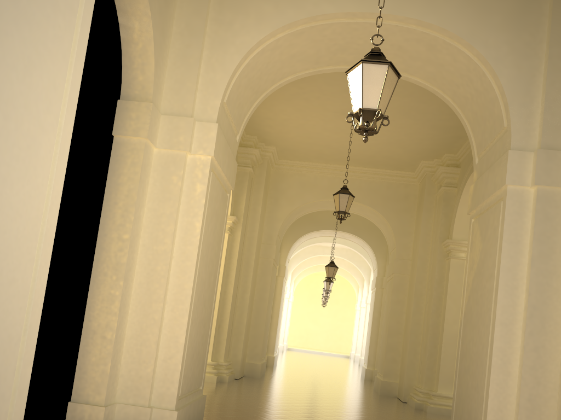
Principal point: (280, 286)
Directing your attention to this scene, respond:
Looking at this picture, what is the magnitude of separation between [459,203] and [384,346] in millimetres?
4853

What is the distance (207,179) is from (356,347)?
26.3 metres

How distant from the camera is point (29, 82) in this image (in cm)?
241

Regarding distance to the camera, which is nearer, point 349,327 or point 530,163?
point 530,163

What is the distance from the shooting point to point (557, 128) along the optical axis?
561 cm

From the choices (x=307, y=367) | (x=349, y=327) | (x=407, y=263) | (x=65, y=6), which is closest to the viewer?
(x=65, y=6)

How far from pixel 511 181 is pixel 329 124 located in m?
6.74

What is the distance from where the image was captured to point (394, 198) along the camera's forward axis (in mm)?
14337

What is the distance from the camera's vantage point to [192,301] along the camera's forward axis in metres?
5.92

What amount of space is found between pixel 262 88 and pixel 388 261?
12388mm

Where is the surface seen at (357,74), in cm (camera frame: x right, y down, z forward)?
(68, -187, 423)

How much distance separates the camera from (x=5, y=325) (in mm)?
2448

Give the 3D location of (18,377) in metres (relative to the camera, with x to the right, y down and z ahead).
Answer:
(-1.43, 0.50, 2.63)

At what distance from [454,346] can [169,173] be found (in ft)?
28.2

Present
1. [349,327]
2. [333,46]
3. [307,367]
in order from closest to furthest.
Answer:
[333,46] → [307,367] → [349,327]

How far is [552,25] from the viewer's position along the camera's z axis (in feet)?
18.8

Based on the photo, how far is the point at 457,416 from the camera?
6.55 metres

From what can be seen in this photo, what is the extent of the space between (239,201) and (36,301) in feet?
34.3

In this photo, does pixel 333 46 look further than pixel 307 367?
No

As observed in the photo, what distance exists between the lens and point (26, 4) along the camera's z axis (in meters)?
2.32

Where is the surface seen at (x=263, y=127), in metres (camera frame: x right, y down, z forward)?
(-0.44, -4.09, 12.33)

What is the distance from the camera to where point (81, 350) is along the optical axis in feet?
18.0

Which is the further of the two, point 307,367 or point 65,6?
point 307,367
